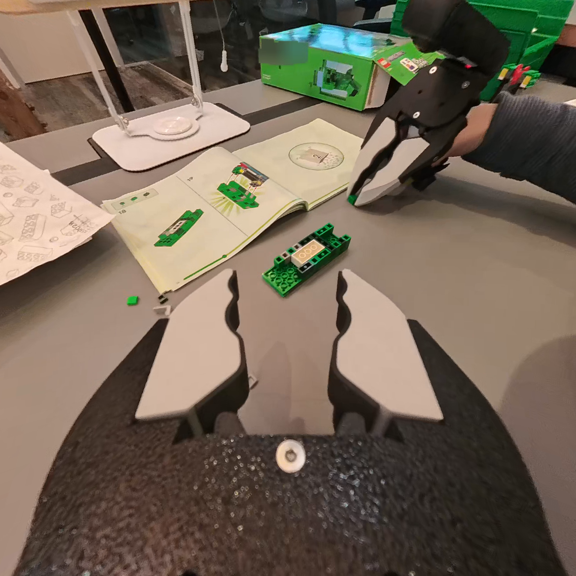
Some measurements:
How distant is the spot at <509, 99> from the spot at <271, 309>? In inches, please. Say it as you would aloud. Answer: Thirteen inches
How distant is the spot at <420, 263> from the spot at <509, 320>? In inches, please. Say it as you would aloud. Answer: Four inches
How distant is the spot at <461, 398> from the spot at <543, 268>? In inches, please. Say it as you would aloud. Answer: Twelve inches
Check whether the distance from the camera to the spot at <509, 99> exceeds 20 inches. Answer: No
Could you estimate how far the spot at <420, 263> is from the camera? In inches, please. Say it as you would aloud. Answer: Ten inches
